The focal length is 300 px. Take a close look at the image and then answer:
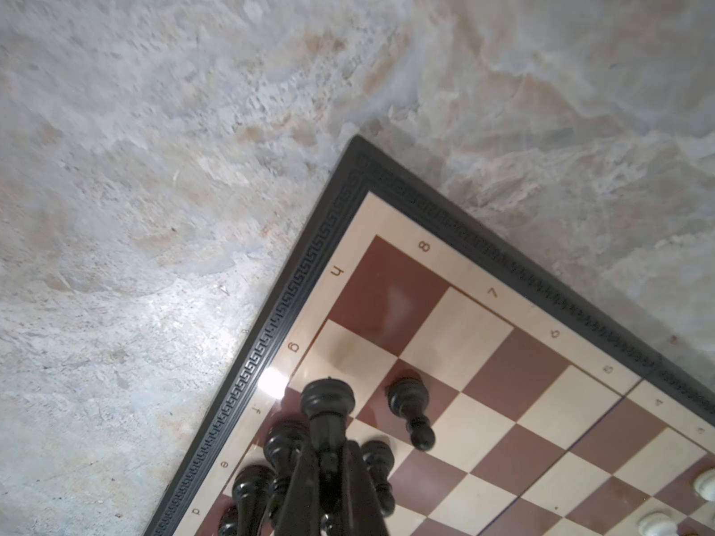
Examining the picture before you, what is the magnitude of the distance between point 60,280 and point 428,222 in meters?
0.136

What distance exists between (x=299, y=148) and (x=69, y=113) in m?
0.073

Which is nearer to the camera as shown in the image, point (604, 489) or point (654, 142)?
point (654, 142)

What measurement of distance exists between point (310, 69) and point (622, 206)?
4.91 inches

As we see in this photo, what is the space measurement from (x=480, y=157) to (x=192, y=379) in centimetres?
14.2

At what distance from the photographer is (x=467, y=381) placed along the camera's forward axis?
0.122 metres

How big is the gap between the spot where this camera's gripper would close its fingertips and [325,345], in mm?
36

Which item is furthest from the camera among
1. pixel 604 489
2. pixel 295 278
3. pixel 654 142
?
pixel 604 489

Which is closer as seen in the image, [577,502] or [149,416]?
[149,416]

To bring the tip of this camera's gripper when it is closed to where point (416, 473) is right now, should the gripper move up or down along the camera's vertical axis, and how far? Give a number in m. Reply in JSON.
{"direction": "down", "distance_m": 0.030}

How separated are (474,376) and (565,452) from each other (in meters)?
0.064

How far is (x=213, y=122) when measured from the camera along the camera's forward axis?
98 mm

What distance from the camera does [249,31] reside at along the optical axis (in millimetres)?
93

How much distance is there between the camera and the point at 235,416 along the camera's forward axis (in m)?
0.114

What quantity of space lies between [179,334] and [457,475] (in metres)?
0.136

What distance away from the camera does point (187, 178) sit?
0.334ft

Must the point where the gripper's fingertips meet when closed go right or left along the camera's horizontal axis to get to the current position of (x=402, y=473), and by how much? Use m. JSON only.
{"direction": "right", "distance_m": 0.030}

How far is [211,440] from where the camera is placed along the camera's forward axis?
11.4cm

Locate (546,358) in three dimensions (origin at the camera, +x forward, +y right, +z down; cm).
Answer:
(12.3, 7.3, 3.4)

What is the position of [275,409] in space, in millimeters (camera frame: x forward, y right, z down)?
(115, -33, 53)

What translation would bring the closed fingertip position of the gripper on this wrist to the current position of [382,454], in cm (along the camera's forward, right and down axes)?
(3.3, 2.0, 1.6)

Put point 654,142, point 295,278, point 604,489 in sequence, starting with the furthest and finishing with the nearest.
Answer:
point 604,489 → point 654,142 → point 295,278

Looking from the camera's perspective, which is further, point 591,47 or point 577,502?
point 577,502

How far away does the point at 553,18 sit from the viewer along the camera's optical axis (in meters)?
0.105

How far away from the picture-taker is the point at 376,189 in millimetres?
97

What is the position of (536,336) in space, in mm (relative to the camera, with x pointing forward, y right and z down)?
(120, 67, 25)

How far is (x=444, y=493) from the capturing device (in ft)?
0.457
